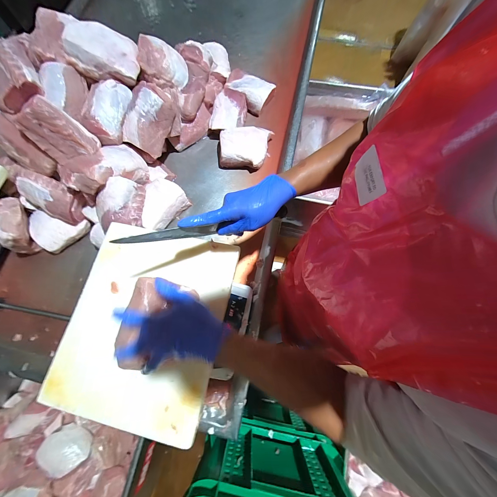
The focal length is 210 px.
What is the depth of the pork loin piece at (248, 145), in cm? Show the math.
Endpoints: (219, 134), (273, 134)
Physical span ≈ 18.0 cm
Span in the image = 273 − 219 = 54 px
Depth = focal length × physical span ÷ span in the image = 210 × 18.0 ÷ 54 = 70.0 cm
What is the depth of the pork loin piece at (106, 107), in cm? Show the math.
Endpoints: (116, 80), (102, 144)
Physical span ≈ 18.6 cm
Span in the image = √((116 − 102)² + (144 − 80)²) = 66 px
Depth = focal length × physical span ÷ span in the image = 210 × 18.6 ÷ 66 = 59.2 cm
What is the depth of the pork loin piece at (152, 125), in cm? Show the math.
Endpoints: (159, 87), (139, 149)
Physical span ≈ 19.1 cm
Span in the image = √((159 − 139)² + (149 − 87)²) = 65 px
Depth = focal length × physical span ÷ span in the image = 210 × 19.1 ÷ 65 = 61.7 cm
